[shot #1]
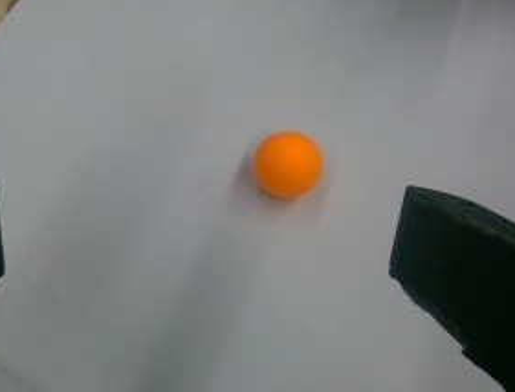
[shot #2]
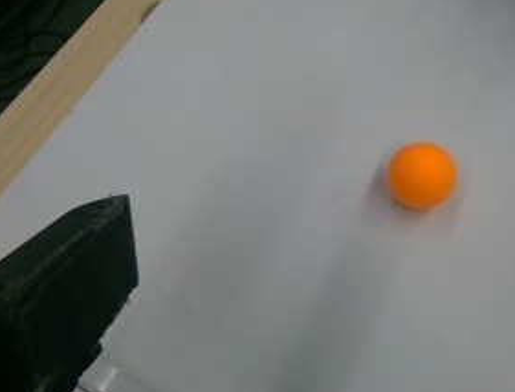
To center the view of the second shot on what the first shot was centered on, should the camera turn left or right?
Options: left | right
right
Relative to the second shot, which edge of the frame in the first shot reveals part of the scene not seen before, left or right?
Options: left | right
right
